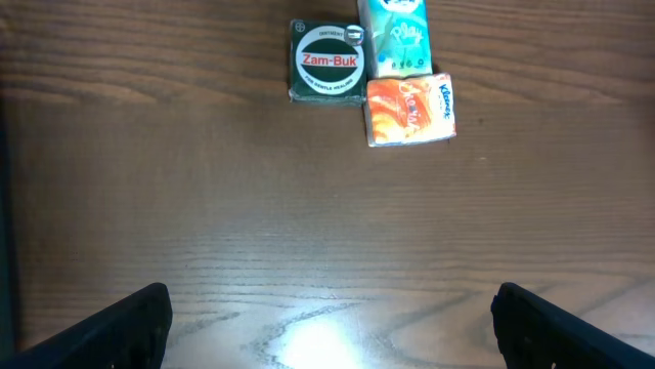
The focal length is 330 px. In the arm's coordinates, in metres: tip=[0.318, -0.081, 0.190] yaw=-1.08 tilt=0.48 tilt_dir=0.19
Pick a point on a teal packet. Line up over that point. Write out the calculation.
Teal packet: at (394, 18)
Where the gripper would land: (294, 223)
Offset right in the image ~ 0.077 m
Offset up in the image ~ 0.169 m
Image right, in the arm's axes = (cos(yaw), sin(yaw)) = (cos(-1.08), sin(-1.08)) = (0.471, -0.882)
Image up, in the arm's axes = (-sin(yaw), cos(yaw)) = (0.882, 0.471)
Move = offset right * image right + offset up * image up = 0.077 * (0.471, -0.882) + 0.169 * (0.882, 0.471) = (0.185, 0.012) m
New position = tip + move = (0.318, -0.081) + (0.185, 0.012) = (0.503, -0.069) m
Distance to move = sqrt(0.185**2 + 0.012**2) = 0.185 m
Lined up to begin with (within 0.02 m)? 0.185 >= 0.02, so no
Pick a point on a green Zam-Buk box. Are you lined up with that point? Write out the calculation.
Green Zam-Buk box: at (329, 75)
Where the gripper would land: (294, 223)
Offset right in the image ~ 0.025 m
Offset up in the image ~ 0.123 m
Image right, in the arm's axes = (cos(yaw), sin(yaw)) = (cos(-1.08), sin(-1.08)) = (0.471, -0.882)
Image up, in the arm's axes = (-sin(yaw), cos(yaw)) = (0.882, 0.471)
Move = offset right * image right + offset up * image up = 0.025 * (0.471, -0.882) + 0.123 * (0.882, 0.471) = (0.120, 0.036) m
New position = tip + move = (0.318, -0.081) + (0.120, 0.036) = (0.438, -0.045) m
Distance to move = sqrt(0.120**2 + 0.036**2) = 0.125 m
Lined up (within 0.02 m)? 0.125 >= 0.02, so no
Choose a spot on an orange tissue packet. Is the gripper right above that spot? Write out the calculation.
Orange tissue packet: at (410, 104)
Where the gripper would land: (294, 223)
Offset right in the image ~ 0.093 m
Offset up in the image ~ 0.101 m
Image right, in the arm's axes = (cos(yaw), sin(yaw)) = (cos(-1.08), sin(-1.08)) = (0.471, -0.882)
Image up, in the arm's axes = (-sin(yaw), cos(yaw)) = (0.882, 0.471)
Move = offset right * image right + offset up * image up = 0.093 * (0.471, -0.882) + 0.101 * (0.882, 0.471) = (0.133, -0.034) m
New position = tip + move = (0.318, -0.081) + (0.133, -0.034) = (0.451, -0.115) m
Distance to move = sqrt(0.133**2 + (-0.034)**2) = 0.137 m
Lined up (within 0.02 m)? 0.137 >= 0.02, so no
